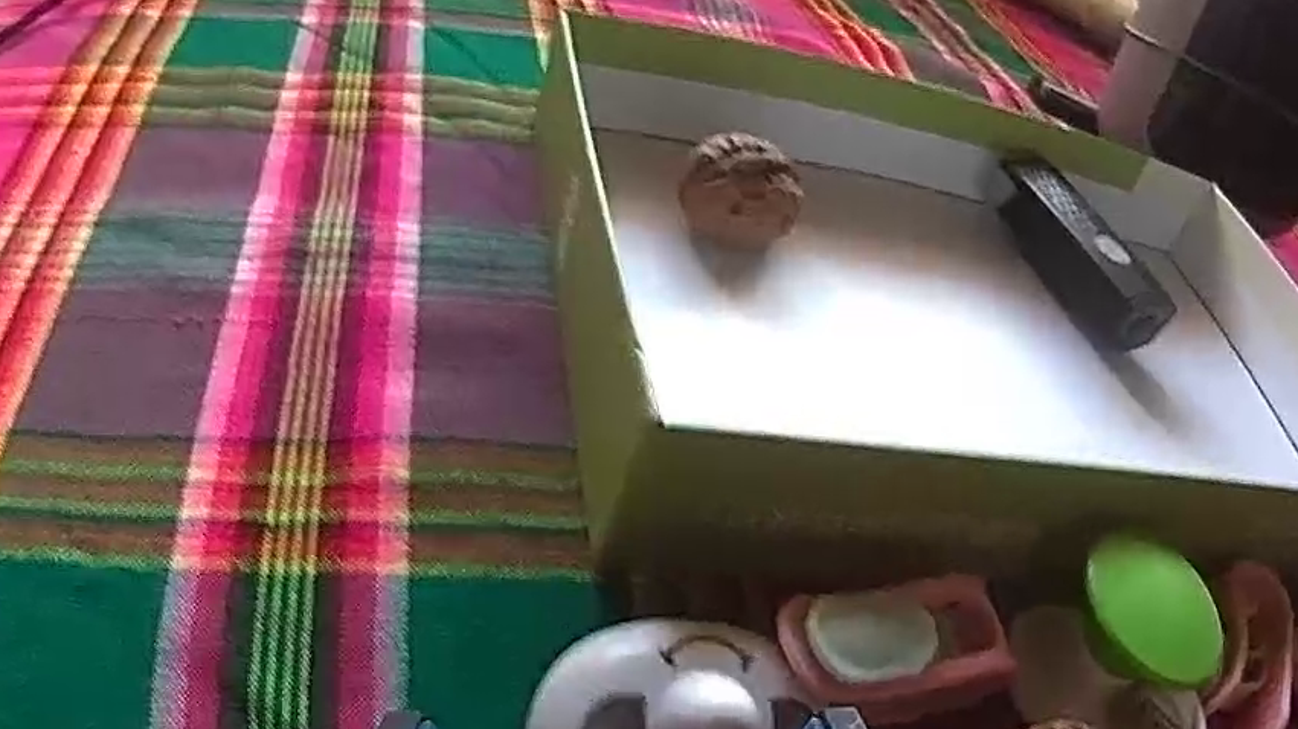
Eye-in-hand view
Operator: If a finger tracing straight across the picture must touch the black remote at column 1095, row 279 before the walnut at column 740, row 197, does it start from the left or right?
Robot: right
Operator: If a text caption were centered exactly between the walnut and the black remote, on which side of the caption would the black remote be: left or right?
Robot: right
